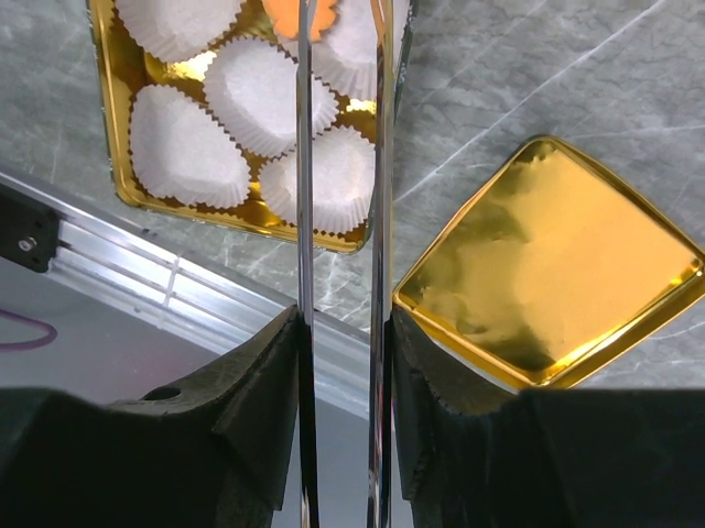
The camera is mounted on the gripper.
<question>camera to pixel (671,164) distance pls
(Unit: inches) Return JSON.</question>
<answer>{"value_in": 10.9}</answer>
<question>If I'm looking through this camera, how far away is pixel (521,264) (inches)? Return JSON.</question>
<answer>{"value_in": 12.9}</answer>
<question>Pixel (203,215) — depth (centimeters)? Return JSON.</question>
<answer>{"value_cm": 30.1}</answer>
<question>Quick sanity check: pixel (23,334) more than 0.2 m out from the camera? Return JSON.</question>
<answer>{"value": true}</answer>
